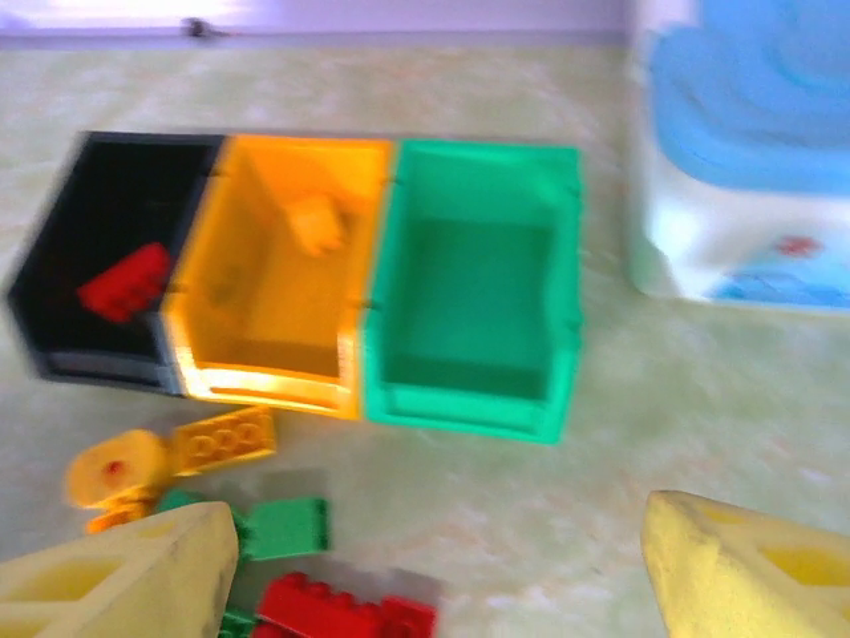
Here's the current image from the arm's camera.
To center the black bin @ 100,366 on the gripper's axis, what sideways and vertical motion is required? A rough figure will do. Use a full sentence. The sideways and vertical offset from the gripper's axis to the black bin @ 100,366 is 0.23 meters to the left and 0.10 meters down.
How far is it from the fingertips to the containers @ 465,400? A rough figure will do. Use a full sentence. The gap from the gripper tips to the containers @ 465,400 is around 0.22 meters.
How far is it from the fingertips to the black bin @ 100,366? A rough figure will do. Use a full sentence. The gap from the gripper tips to the black bin @ 100,366 is around 0.34 meters.
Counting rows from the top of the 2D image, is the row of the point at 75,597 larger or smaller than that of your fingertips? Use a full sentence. The row number is larger for the point at 75,597.
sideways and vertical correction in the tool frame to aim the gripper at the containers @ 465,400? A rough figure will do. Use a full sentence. In the gripper's frame, pointing the fingers straight at the containers @ 465,400 calls for a shift of 0.02 meters to the right and 0.10 meters down.
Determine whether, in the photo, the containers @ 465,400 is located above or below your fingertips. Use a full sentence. In the photo, the containers @ 465,400 is above the fingertips.
